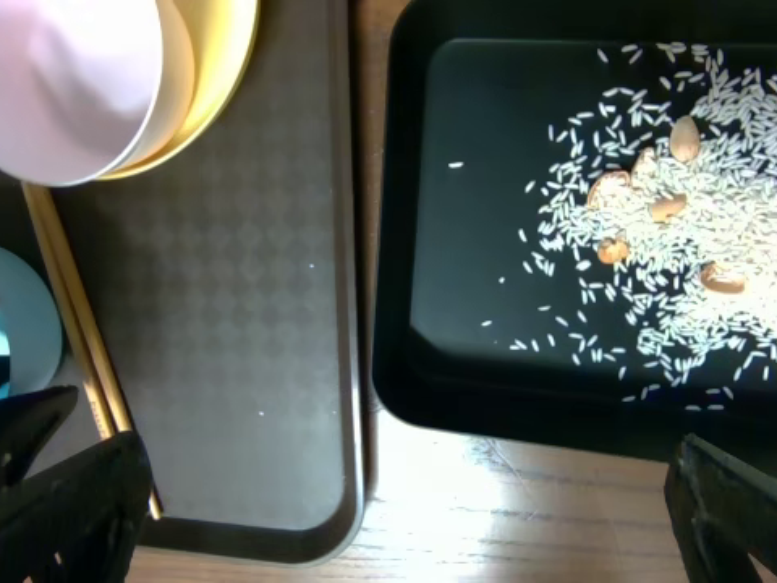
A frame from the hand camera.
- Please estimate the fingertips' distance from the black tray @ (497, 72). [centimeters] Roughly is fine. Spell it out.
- twenty centimetres
